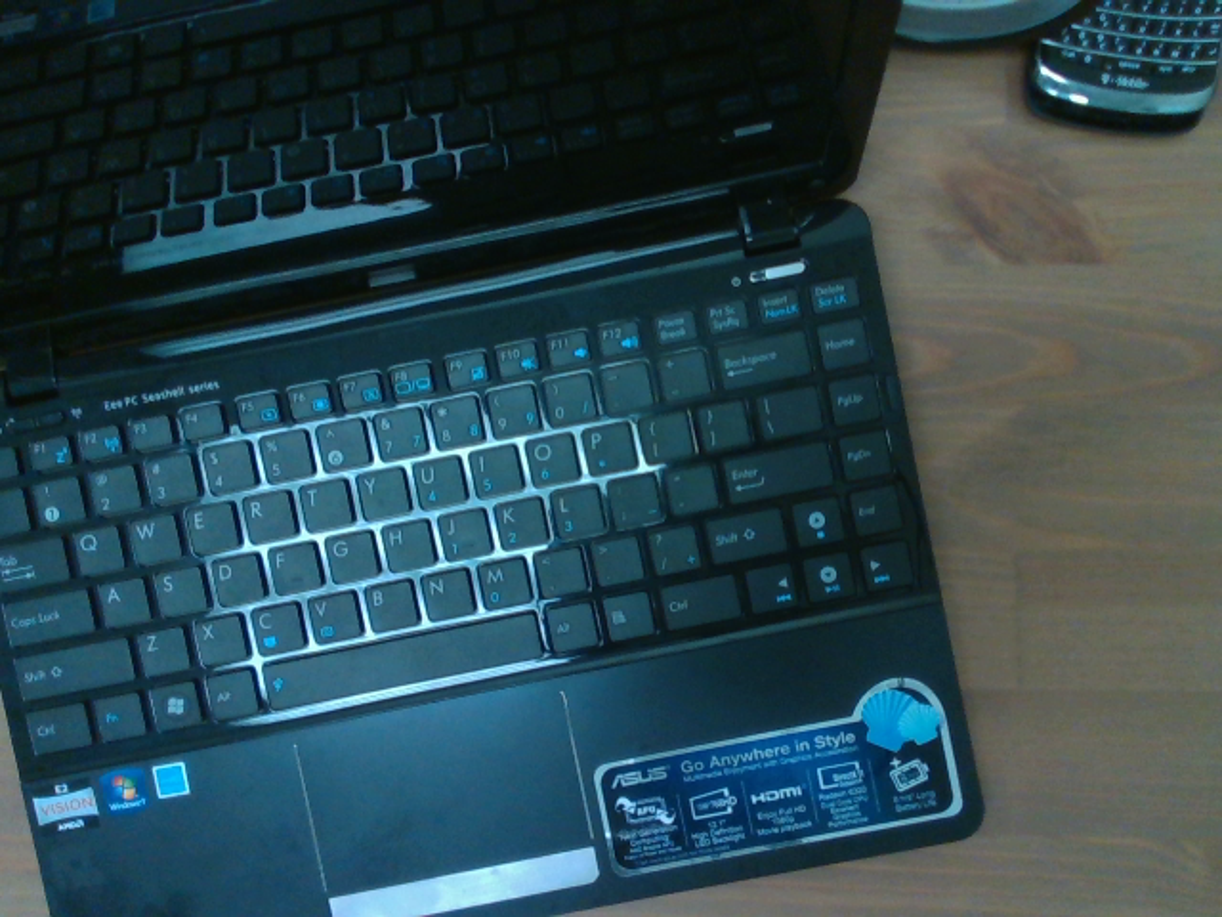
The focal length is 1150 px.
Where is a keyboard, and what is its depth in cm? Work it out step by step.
Location: (478, 516)
Edges: (409, 317), (480, 681)
Apparent span = sqrt((480 - 409)^2 + (681 - 317)^2) = 371 px
Actual span ≈ 11.9 cm
Depth = focal length * actual span / apparent span = 1150 * 11.9 / 371 = 36.9 cm
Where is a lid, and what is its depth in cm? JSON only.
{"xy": [421, 134], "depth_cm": 38.4}
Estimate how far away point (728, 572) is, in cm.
36.7
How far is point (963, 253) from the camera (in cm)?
39.3
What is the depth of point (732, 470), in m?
0.369
